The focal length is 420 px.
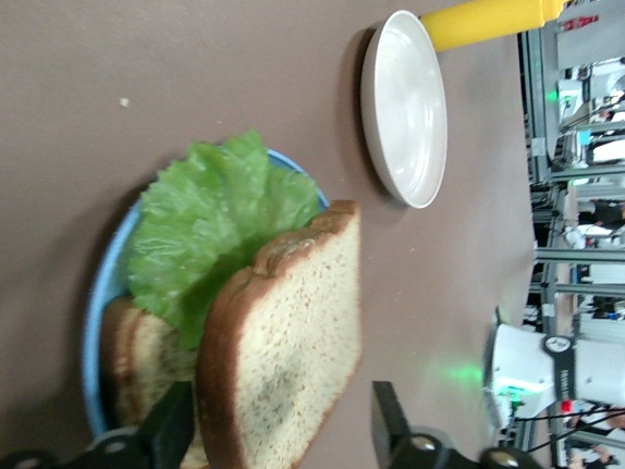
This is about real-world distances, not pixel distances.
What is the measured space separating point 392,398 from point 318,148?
9.66 inches

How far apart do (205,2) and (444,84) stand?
0.426 metres

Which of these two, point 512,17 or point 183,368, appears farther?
point 512,17

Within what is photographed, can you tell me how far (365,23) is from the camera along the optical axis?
1.382 feet

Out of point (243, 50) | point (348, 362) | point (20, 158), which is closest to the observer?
point (20, 158)

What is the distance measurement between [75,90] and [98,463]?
0.512ft

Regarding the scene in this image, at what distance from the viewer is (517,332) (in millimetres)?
791

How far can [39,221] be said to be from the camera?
0.174 meters

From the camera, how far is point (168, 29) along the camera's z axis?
22.8 cm

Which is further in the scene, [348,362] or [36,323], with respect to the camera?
[348,362]

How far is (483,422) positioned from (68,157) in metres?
0.946

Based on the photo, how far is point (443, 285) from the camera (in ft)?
2.049

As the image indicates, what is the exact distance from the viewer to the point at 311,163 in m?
0.340

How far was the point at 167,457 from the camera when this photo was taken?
5.00 inches

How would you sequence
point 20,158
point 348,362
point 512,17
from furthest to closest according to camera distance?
point 512,17 > point 348,362 > point 20,158

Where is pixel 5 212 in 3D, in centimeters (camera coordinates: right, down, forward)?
(-12.1, -0.9, 16.4)

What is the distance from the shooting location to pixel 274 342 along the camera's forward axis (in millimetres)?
170

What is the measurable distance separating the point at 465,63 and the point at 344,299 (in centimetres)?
61.0

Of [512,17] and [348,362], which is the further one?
[512,17]

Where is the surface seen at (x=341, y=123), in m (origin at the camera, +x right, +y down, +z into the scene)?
(0.026, -0.100, 0.380)

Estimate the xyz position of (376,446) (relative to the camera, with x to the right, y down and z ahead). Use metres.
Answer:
(0.022, 0.073, 0.143)

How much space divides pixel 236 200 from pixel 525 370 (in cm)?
71.6

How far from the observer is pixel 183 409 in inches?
5.66
